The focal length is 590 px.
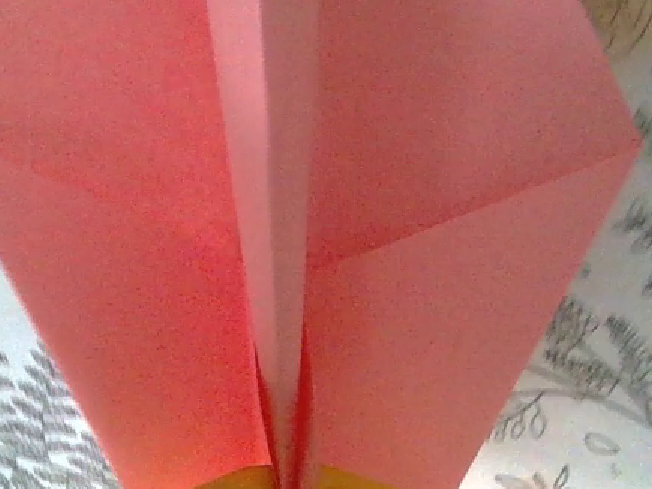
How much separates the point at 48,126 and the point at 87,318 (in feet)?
0.088

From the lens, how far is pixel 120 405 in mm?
87

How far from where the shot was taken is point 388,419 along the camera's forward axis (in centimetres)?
9.1

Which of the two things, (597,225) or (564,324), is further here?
(564,324)

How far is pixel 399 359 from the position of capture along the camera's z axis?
87 millimetres

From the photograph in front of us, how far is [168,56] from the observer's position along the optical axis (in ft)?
0.252

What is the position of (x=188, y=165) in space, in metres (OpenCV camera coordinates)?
(-0.018, -0.010, 0.077)

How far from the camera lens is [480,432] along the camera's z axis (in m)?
0.096

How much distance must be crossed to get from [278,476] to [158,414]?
0.023m

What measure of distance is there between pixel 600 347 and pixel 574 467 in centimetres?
2.5

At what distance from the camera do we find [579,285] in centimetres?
11.4

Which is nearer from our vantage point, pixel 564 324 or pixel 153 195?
pixel 153 195

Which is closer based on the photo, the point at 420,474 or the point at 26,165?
the point at 26,165

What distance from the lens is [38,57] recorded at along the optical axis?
0.076m

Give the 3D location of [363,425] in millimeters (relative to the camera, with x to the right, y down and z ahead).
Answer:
(6, 28, 91)

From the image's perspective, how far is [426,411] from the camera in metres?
0.092

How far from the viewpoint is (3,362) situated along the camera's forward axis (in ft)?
0.409

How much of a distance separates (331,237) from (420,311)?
0.058ft

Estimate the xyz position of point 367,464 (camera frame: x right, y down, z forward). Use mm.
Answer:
(7, 36, 95)

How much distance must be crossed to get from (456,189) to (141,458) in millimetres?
64
